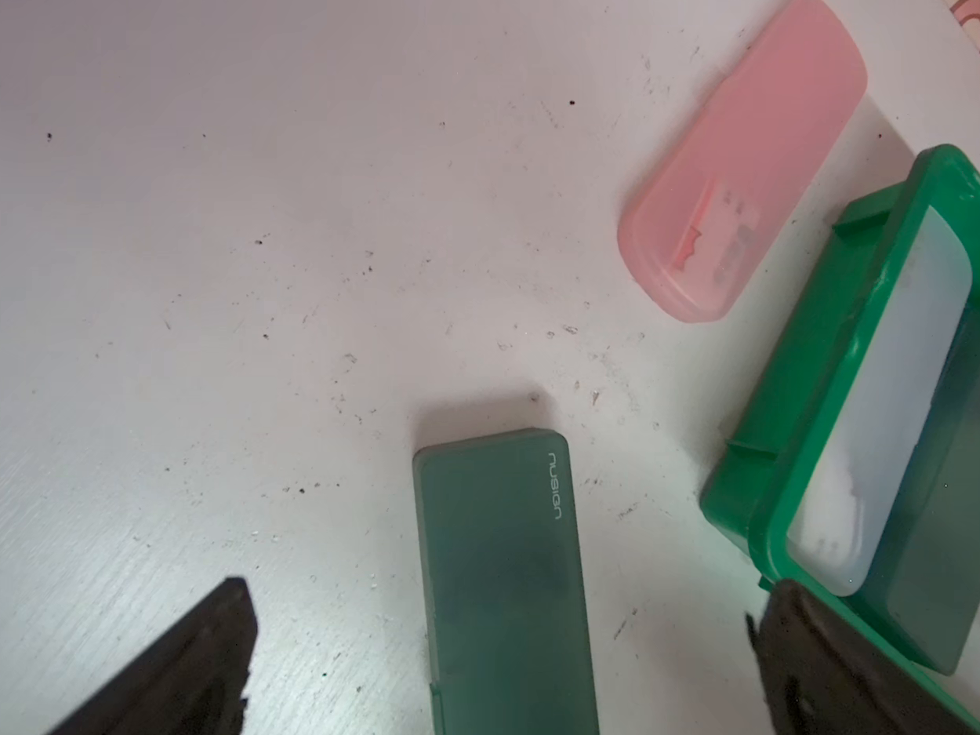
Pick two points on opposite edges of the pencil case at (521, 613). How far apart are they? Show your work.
Actual span: about 7.2 cm
Edges: (426, 624), (586, 607)
Span in pixels = sqrt((586 - 426)^2 + (624 - 607)^2) = 161 px
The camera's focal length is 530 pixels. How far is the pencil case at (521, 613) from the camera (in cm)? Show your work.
Depth = focal length * actual span / span in pixels = 530 * 7.2 / 161 = 23.7 cm
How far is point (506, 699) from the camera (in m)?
0.222
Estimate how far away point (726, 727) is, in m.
0.282
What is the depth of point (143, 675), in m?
0.071
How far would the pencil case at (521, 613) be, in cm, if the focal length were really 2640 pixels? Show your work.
Depth = focal length * actual span / span in pixels = 2640 * 7.2 / 161 = 118.1 cm
